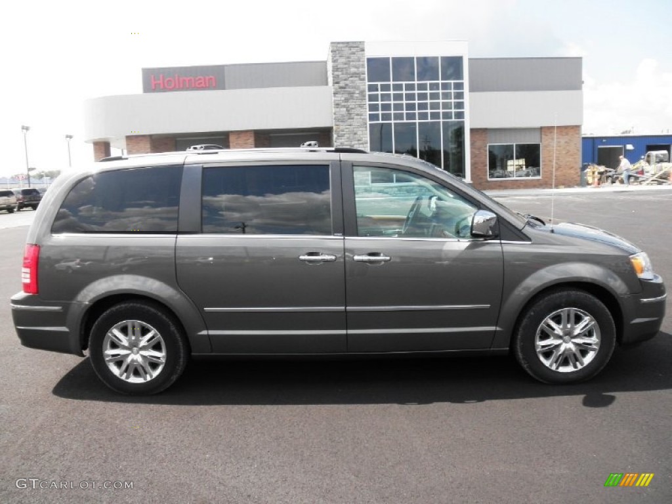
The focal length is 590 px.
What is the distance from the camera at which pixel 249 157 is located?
4566 mm

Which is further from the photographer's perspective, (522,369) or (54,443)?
(522,369)

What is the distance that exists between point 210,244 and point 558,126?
35.6 metres

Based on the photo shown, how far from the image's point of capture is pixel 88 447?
3703 mm

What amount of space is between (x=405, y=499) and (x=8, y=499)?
6.93 feet

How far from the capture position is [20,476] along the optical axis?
132 inches

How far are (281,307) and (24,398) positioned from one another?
2166 mm

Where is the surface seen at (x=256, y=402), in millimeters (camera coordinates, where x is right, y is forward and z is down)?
(-601, 4414, 1135)

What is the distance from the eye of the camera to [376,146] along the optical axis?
3197 cm

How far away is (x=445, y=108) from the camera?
106 ft

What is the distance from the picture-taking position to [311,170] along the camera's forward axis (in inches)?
177

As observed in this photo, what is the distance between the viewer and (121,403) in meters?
4.45

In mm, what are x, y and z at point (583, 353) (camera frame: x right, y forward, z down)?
(1903, 4500, 779)

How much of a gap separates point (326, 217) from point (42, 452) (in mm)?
2436

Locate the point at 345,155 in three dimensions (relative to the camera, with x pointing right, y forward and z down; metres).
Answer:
(0.07, 4.58, -0.76)

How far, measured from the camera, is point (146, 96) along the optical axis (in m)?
34.8

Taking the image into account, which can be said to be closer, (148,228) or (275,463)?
(275,463)

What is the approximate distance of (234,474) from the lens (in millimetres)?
3326

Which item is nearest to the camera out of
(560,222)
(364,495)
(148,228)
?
(364,495)

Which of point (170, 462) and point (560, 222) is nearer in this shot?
point (170, 462)

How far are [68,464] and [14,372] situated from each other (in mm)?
2153

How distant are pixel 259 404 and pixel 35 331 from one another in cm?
183

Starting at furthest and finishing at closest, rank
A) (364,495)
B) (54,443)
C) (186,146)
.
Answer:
(186,146), (54,443), (364,495)
